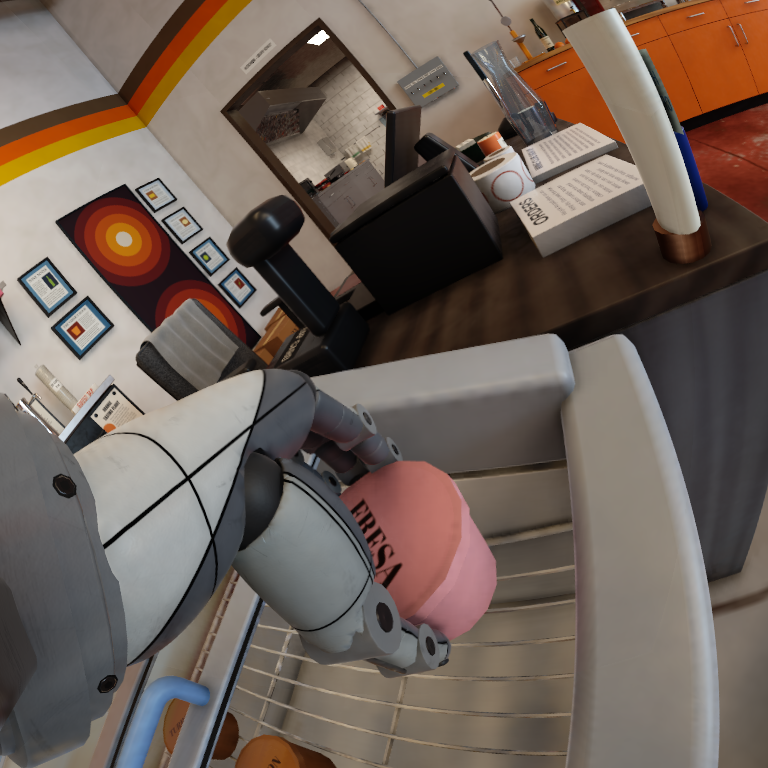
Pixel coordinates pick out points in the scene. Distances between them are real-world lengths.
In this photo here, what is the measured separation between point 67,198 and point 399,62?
2.907m

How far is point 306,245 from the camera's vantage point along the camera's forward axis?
377.9 centimetres

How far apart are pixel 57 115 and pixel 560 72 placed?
4.215 meters

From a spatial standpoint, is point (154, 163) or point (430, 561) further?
point (154, 163)

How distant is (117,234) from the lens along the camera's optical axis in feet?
8.507

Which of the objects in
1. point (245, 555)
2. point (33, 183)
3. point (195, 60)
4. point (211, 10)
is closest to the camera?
point (245, 555)

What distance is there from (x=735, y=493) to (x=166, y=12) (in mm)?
4842

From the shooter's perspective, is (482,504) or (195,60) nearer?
(482,504)

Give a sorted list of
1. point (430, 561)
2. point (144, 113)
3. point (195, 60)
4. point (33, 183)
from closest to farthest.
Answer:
point (430, 561) → point (33, 183) → point (195, 60) → point (144, 113)

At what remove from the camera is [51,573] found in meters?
0.031

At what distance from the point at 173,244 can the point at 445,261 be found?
3481 mm

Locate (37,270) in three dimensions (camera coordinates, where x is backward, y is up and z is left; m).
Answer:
(-1.955, 0.802, 2.449)

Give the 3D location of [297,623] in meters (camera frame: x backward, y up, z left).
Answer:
(-0.084, -0.059, 0.021)

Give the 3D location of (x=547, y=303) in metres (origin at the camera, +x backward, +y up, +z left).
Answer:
(-0.297, 0.065, -0.132)

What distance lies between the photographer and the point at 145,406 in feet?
8.156

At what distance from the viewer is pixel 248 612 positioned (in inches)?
6.98

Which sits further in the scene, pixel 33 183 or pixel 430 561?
pixel 33 183

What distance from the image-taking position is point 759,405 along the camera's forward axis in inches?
10.21

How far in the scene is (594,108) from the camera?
6.302 feet

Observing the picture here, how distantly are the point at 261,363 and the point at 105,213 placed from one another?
8.180 ft

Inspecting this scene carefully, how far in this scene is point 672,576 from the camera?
11.3cm

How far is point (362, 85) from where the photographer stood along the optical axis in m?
5.707

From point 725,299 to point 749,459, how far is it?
0.766 ft
